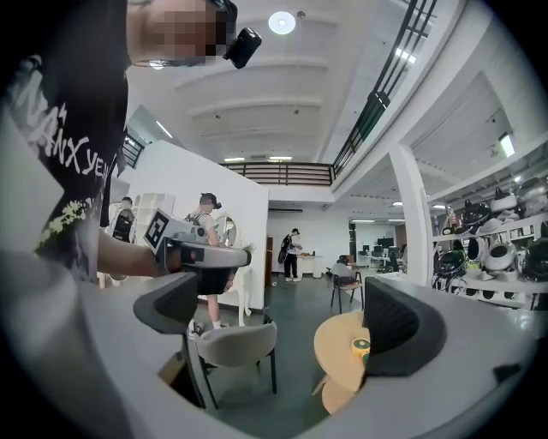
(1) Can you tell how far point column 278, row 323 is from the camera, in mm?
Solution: 1548 mm.
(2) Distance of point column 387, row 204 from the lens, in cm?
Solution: 347.3 cm.
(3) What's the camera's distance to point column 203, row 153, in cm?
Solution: 643.8 cm.
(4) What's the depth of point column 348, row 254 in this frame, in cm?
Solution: 428.4 cm.
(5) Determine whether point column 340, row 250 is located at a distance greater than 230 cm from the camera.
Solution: Yes.
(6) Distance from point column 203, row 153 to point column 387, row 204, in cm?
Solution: 884.8 cm.
